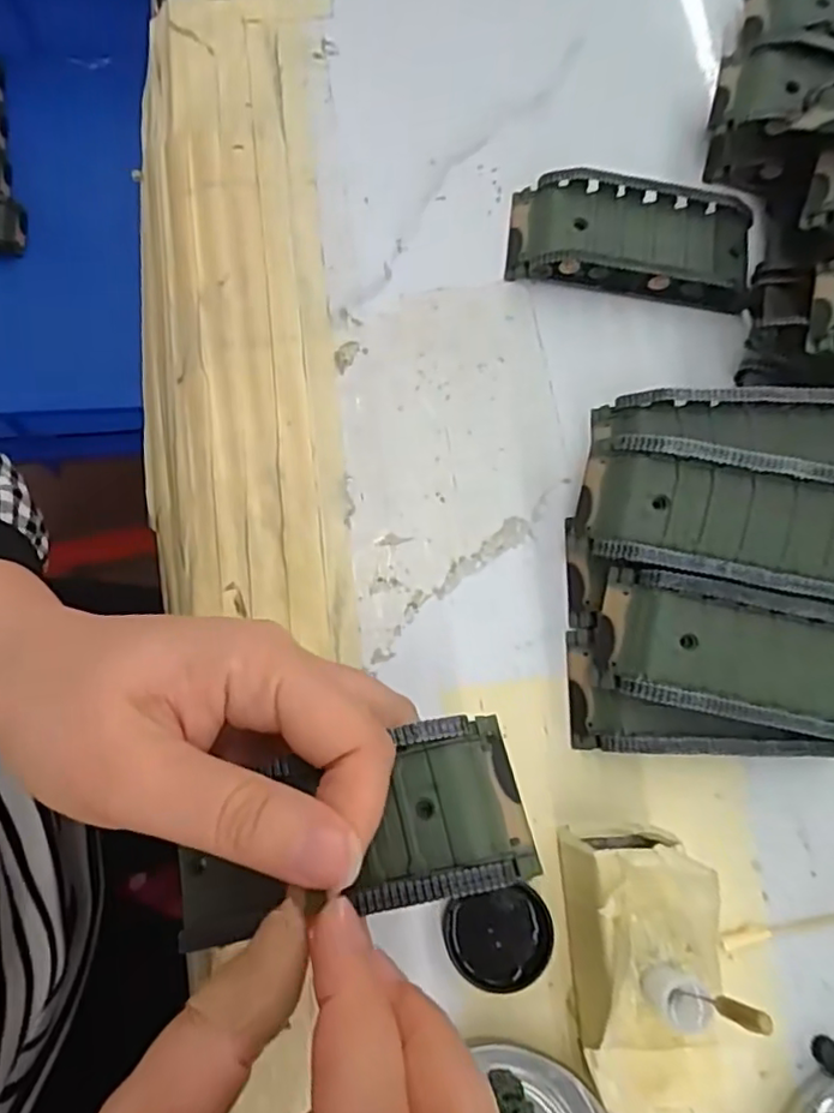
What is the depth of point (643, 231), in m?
0.277
